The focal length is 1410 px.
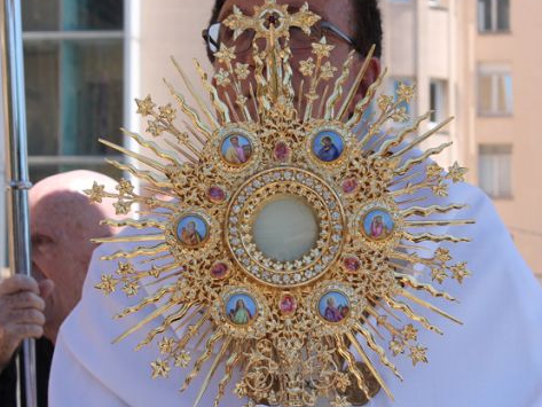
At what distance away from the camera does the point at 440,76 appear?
67.6ft

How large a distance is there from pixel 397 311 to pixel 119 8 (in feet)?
52.7

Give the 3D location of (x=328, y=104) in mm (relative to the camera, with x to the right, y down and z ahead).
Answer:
(86, -148, 2117)

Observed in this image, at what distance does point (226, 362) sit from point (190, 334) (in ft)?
0.24

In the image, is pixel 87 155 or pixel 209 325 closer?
pixel 209 325

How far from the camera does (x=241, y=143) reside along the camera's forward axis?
2.07 meters

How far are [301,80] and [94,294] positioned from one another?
0.52 meters

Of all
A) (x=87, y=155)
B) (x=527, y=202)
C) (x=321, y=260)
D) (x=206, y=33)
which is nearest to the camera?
(x=321, y=260)

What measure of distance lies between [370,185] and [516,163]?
2598 centimetres

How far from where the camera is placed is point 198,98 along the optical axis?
216 centimetres

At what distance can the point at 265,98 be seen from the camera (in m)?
2.10

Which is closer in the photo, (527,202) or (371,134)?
(371,134)

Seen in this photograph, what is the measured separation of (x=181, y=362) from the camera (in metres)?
2.09

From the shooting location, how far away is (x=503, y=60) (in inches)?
1087

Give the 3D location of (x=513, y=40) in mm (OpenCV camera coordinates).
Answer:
(4753, -3183, 27593)

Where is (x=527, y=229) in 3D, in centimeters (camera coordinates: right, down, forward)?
(493, 51, 2713)

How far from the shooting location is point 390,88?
15.3 m

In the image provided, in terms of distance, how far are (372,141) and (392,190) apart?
0.13 m

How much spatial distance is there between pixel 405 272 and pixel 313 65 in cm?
36

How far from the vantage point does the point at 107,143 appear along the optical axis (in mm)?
2066

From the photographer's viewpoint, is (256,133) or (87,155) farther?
(87,155)

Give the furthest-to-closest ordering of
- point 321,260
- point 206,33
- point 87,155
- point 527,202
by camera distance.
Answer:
point 527,202
point 87,155
point 206,33
point 321,260

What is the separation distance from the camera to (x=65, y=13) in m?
17.7
